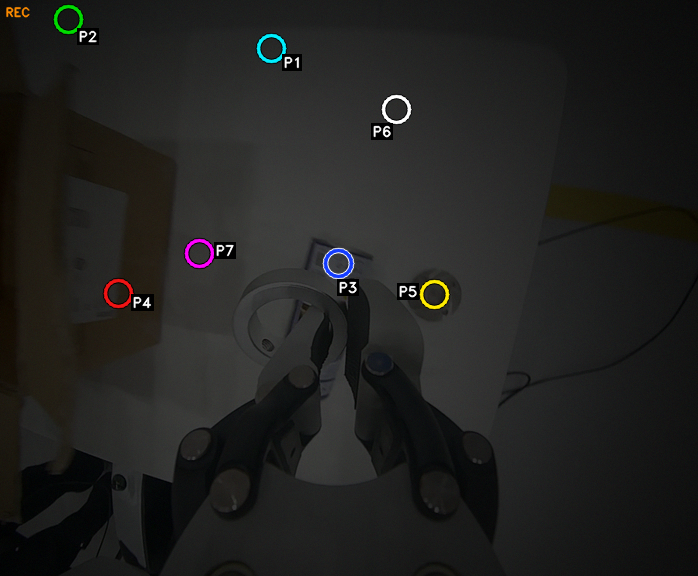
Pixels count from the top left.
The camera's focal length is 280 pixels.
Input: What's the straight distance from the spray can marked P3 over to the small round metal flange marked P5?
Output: 11.9 centimetres.
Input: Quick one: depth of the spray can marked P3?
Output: 26.0 centimetres.
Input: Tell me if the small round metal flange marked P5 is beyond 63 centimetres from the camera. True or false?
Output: False.
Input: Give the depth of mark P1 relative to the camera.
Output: 30.7 centimetres.
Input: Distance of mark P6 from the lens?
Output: 29.6 centimetres.
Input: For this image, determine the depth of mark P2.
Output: 95.0 centimetres.
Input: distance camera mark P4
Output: 28.8 centimetres.
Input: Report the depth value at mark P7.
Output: 34.9 centimetres.
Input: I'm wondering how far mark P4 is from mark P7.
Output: 9.4 centimetres.
